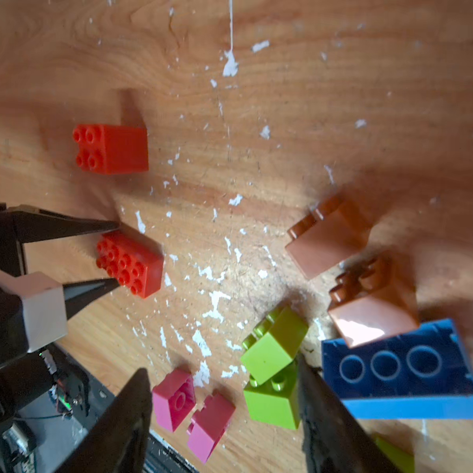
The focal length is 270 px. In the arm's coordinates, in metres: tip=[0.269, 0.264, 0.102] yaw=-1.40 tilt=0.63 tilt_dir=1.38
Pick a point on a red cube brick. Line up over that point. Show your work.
Red cube brick: pixel (112, 149)
Going straight down, the gripper lands at: (304, 287)
Offset right in the image ≈ -0.131 m
Offset up in the image ≈ 0.077 m
Image right, in the arm's axes = (cos(yaw), sin(yaw)) = (cos(-1.40), sin(-1.40)) = (0.170, -0.985)
Image up, in the arm's axes = (-sin(yaw), cos(yaw)) = (0.985, 0.170)
Move = offset right · image right + offset up · image up = -0.131 · (0.170, -0.985) + 0.077 · (0.985, 0.170) = (0.054, 0.142) m
Target = tip + move = (0.269, 0.264) + (0.054, 0.142) = (0.323, 0.406) m
Length of the move = √(0.054² + 0.142²) = 0.152 m
Lined up before the move (within 0.02 m)? 0.152 ≥ 0.02, so no
